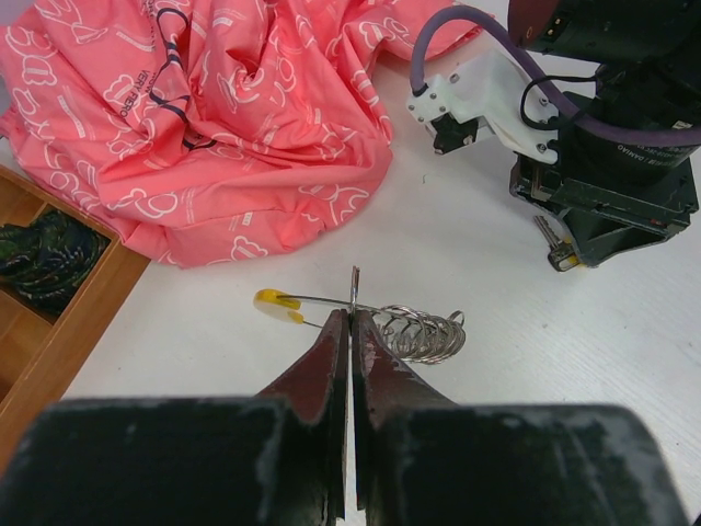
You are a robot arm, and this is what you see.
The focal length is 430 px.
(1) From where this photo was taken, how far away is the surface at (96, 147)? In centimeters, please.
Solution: 39.6
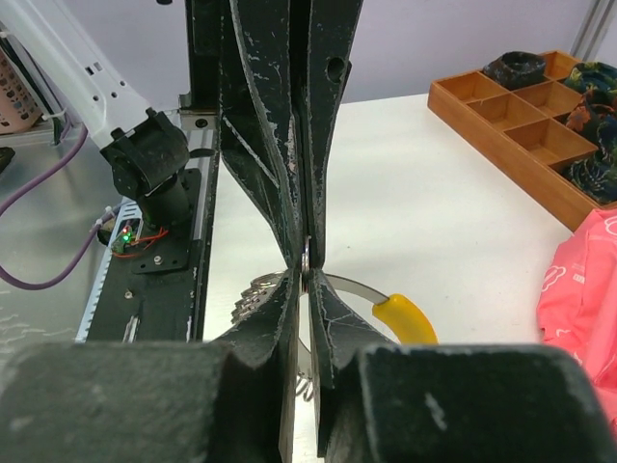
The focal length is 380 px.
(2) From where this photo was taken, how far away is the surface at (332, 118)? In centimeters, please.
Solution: 14.5
